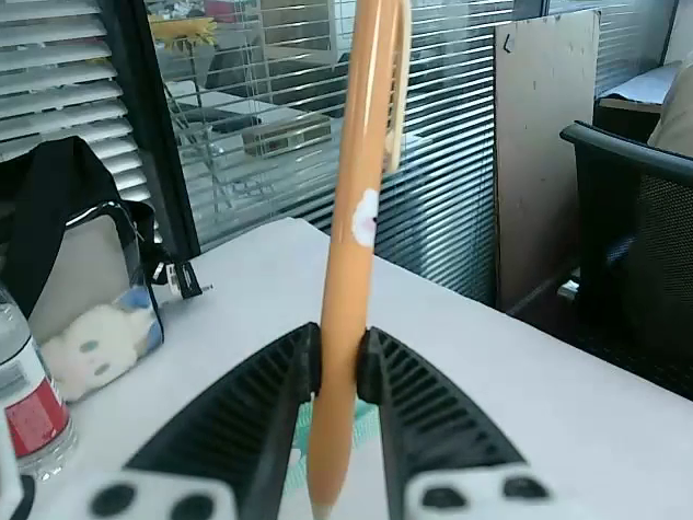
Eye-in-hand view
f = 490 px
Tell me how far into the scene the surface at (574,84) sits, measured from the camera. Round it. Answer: about 120 centimetres
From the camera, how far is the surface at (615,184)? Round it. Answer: about 56 centimetres
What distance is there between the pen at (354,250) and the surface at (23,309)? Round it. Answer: about 38 centimetres
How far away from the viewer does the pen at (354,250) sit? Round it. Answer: about 13 centimetres
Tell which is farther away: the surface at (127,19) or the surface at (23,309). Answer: the surface at (127,19)
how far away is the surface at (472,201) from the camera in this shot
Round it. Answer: about 124 centimetres
